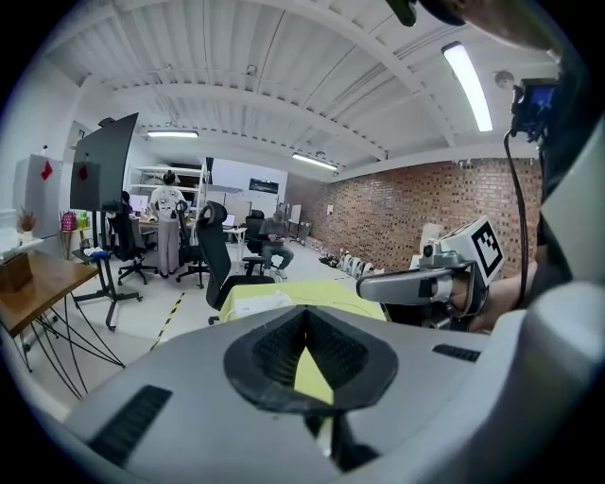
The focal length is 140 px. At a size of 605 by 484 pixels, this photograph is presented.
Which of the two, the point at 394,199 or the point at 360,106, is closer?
the point at 360,106

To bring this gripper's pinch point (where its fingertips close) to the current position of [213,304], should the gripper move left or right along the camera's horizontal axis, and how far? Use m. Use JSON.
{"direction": "left", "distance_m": 0.668}

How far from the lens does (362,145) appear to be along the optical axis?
97.66 inches

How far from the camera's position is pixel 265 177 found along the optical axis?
6.318 m

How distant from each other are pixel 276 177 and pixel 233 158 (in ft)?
10.594

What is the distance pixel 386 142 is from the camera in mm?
2374

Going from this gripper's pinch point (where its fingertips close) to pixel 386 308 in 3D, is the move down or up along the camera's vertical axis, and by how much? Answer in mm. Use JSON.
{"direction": "down", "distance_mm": 45}

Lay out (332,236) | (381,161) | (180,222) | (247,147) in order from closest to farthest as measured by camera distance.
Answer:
(180,222)
(381,161)
(247,147)
(332,236)

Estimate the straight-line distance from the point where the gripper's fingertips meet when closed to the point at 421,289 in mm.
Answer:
110

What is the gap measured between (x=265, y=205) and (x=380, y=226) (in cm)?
363.0

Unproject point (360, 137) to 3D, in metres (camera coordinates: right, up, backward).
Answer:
(1.098, 1.923, -2.391)

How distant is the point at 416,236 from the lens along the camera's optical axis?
2.121 meters

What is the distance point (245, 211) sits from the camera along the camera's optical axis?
15.043 feet

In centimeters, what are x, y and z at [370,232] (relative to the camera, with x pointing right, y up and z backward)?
(147.8, 7.1, -307.1)

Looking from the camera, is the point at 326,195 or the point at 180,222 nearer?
the point at 180,222

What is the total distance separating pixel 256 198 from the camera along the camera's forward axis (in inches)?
182.86

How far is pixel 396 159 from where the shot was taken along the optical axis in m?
2.480

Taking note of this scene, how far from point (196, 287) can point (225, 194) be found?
359.8 centimetres

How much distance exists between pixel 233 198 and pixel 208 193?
87.3 cm

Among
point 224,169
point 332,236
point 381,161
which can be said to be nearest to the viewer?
point 381,161

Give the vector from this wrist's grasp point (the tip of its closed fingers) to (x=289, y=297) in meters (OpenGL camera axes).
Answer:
(-0.077, -0.235, -0.520)

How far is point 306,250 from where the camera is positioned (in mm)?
4744

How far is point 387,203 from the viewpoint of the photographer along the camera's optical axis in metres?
2.715

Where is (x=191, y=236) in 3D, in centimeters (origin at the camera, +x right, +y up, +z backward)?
(-236.5, -3.5, -253.4)

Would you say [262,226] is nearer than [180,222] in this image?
No

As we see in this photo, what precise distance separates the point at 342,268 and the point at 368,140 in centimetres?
287.8

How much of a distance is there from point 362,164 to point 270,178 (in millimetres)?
4421
